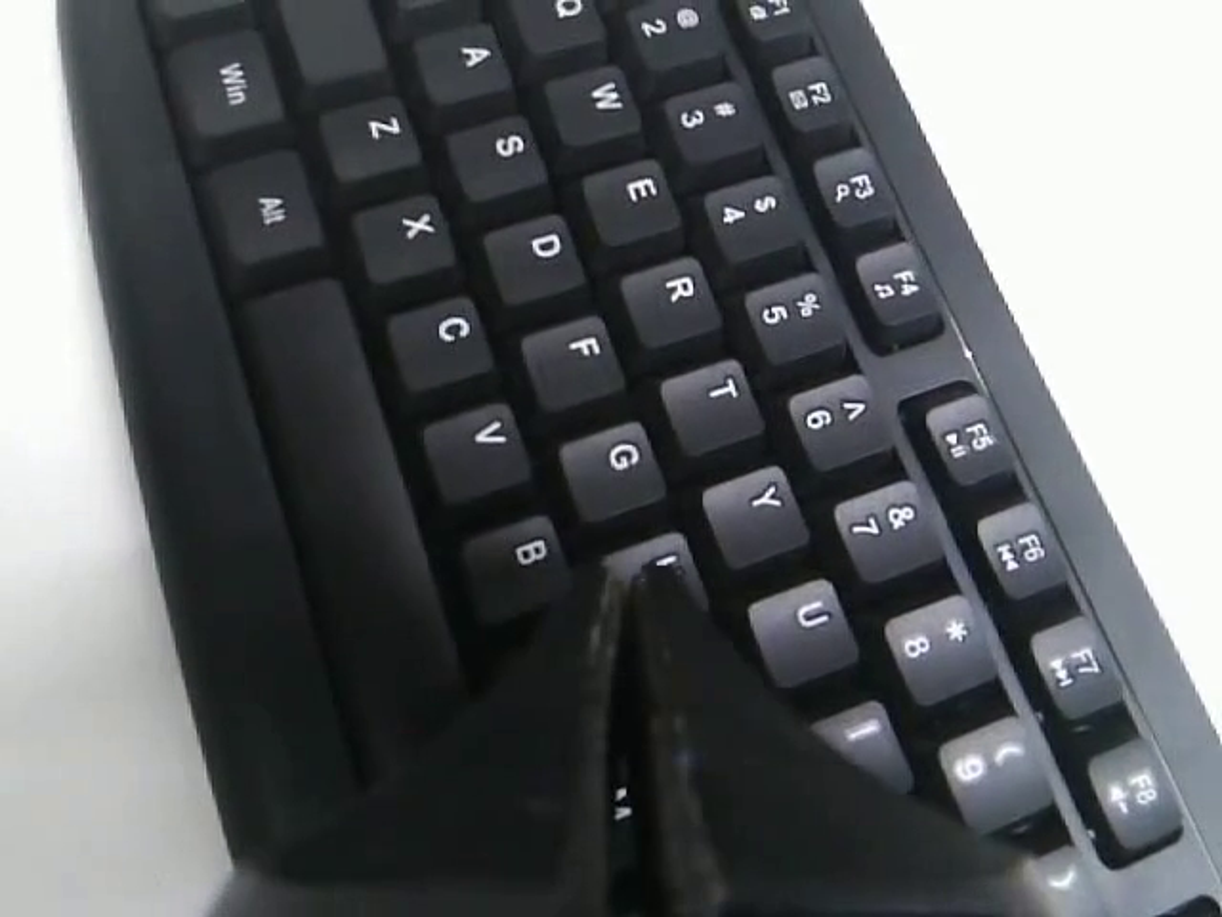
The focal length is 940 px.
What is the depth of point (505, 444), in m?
0.148
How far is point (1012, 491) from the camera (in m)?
0.154
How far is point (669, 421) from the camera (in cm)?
15.1
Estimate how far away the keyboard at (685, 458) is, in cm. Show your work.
Physical size ≈ 15.3 cm
Edges: (138, 458), (1079, 458)
Size in the image = 1079 - 138 = 941 px
Depth = focal length * physical size / size in the image = 940 * 15.3 / 941 = 15.3 cm
